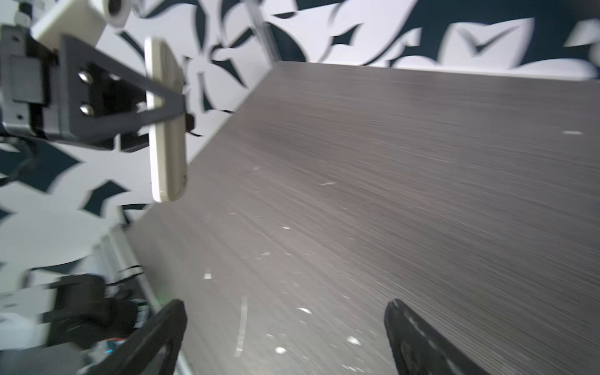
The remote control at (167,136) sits 7.3 inches from the camera.
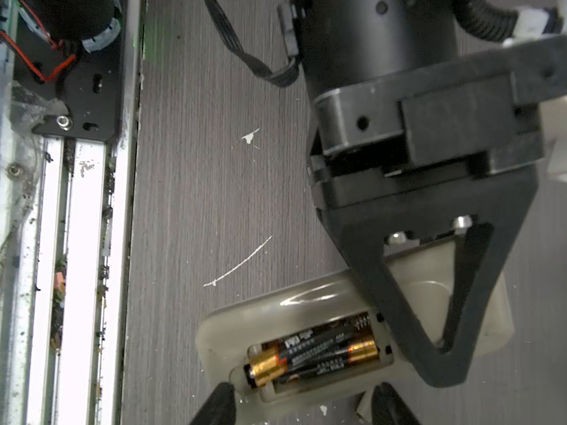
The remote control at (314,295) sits 4.6 inches from the camera.
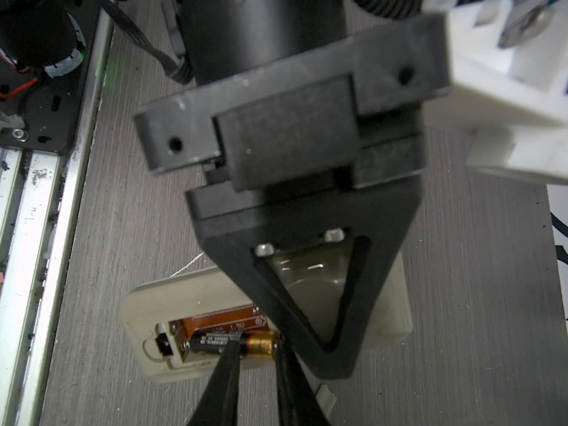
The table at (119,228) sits 8.7 inches from the camera.
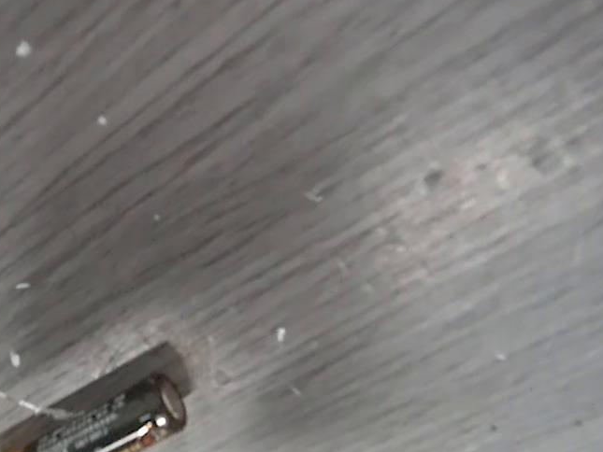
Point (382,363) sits 4.5 inches from the camera.
